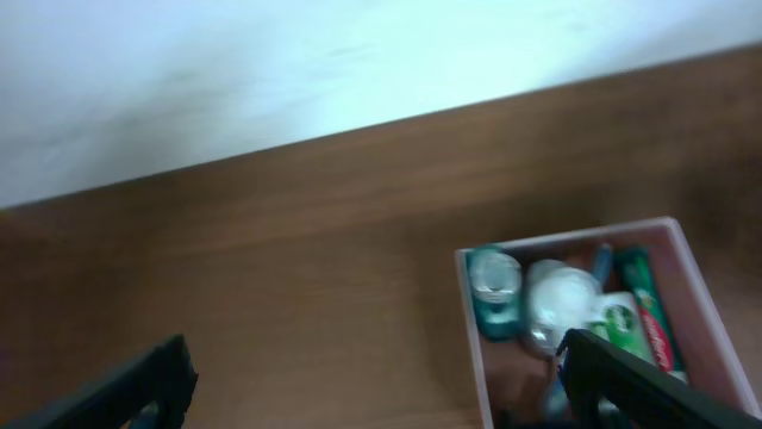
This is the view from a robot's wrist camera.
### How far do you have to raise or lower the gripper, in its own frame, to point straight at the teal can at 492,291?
Down: 10 centimetres.

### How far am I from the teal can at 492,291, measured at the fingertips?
Roughly 21 centimetres.

